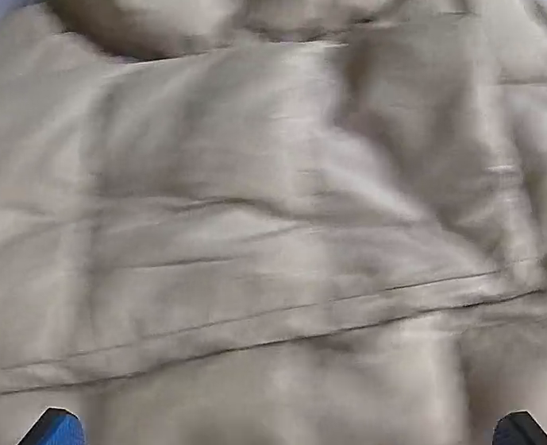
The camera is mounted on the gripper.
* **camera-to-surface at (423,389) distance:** 16.4 centimeters
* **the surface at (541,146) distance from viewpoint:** 20.3 centimeters
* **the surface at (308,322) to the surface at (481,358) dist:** 6.7 centimeters
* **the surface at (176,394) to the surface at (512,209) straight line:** 15.7 centimeters
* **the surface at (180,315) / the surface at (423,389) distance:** 9.6 centimeters
